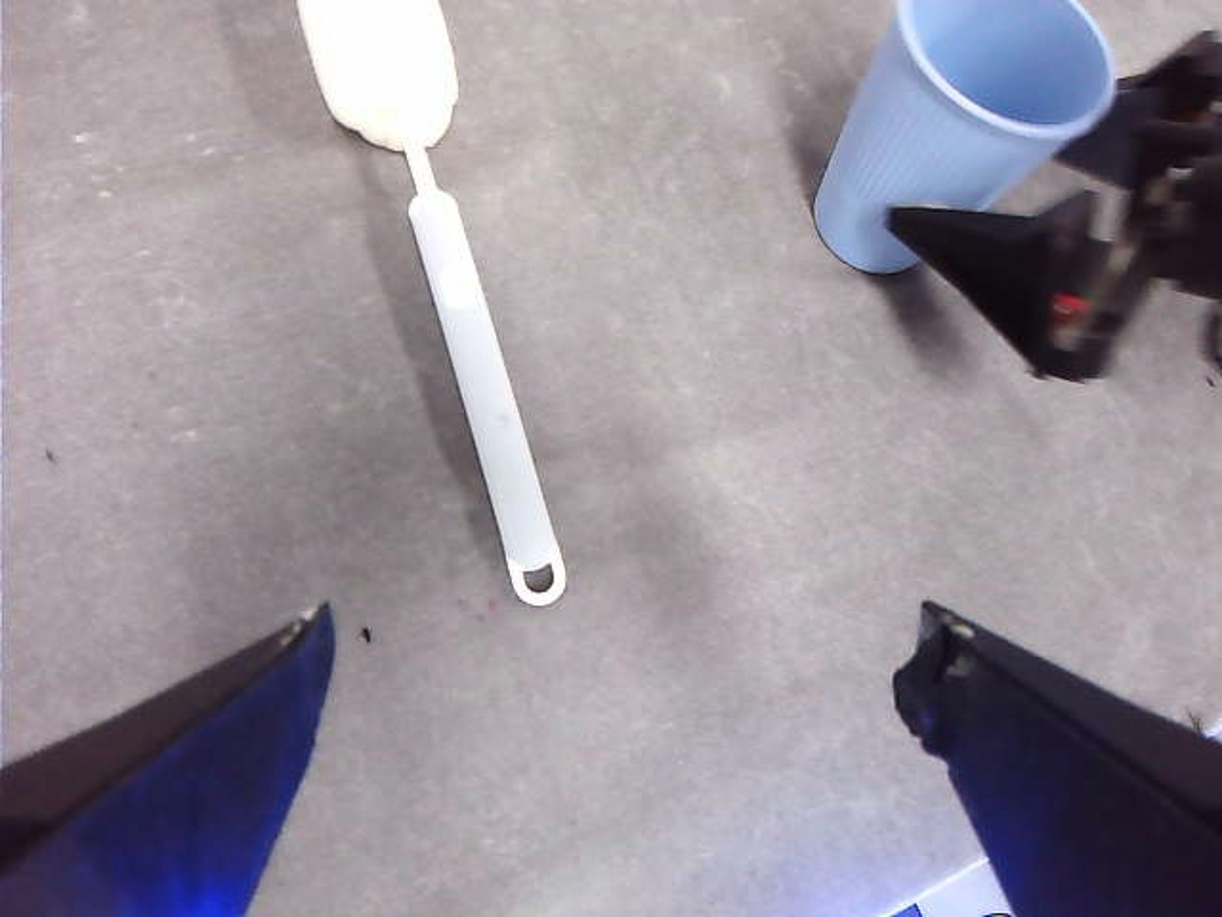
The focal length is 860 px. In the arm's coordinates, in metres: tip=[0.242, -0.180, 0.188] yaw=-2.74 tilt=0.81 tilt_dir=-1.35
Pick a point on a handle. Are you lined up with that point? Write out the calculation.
Handle: at (527, 539)
Going straight down, the gripper lands at: (531, 760)
Error right in the image ≈ -0.006 m
Error up in the image ≈ 0.073 m
Image right, in the arm's axes = (cos(yaw), sin(yaw)) = (cos(-2.74), sin(-2.74)) = (-0.920, -0.391)
Image up, in the arm's axes = (-sin(yaw), cos(yaw)) = (0.391, -0.920)
Move = error right · image right + error up · image up = -0.006 · (-0.920, -0.391) + 0.073 · (0.391, -0.920) = (0.034, -0.065) m
Target = tip + move = (0.242, -0.180) + (0.034, -0.065) = (0.276, -0.245) m
Distance to move = √(0.034² + (-0.065)²) = 0.073 m
Lined up (within 0.02 m)? 0.073 ≥ 0.02, so no
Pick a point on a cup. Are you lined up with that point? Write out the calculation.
Cup: at (957, 148)
Going straight down, the gripper lands at: (531, 760)
Error right in the image ≈ 0.136 m
Error up in the image ≈ 0.201 m
Image right, in the arm's axes = (cos(yaw), sin(yaw)) = (cos(-2.74), sin(-2.74)) = (-0.920, -0.391)
Image up, in the arm's axes = (-sin(yaw), cos(yaw)) = (0.391, -0.920)
Move = error right · image right + error up · image up = 0.136 · (-0.920, -0.391) + 0.201 · (0.391, -0.920) = (-0.047, -0.238) m
Target = tip + move = (0.242, -0.180) + (-0.047, -0.238) = (0.195, -0.418) m
Distance to move = √((-0.047)² + (-0.238)²) = 0.243 m
Lined up (within 0.02 m)? 0.243 ≥ 0.02, so no
